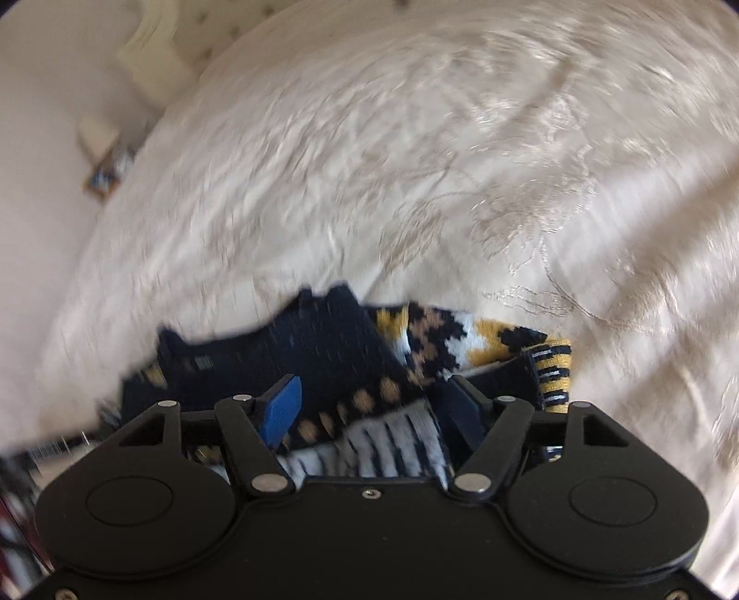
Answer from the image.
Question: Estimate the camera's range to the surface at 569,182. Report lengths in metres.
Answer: 0.197 metres

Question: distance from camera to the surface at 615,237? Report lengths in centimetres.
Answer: 16.6 centimetres

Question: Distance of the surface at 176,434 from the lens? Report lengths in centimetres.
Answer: 6.9 centimetres

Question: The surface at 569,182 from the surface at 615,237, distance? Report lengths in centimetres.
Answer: 5.4 centimetres

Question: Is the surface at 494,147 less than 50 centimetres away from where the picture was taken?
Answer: yep

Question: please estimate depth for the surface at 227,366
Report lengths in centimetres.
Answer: 25.2 centimetres

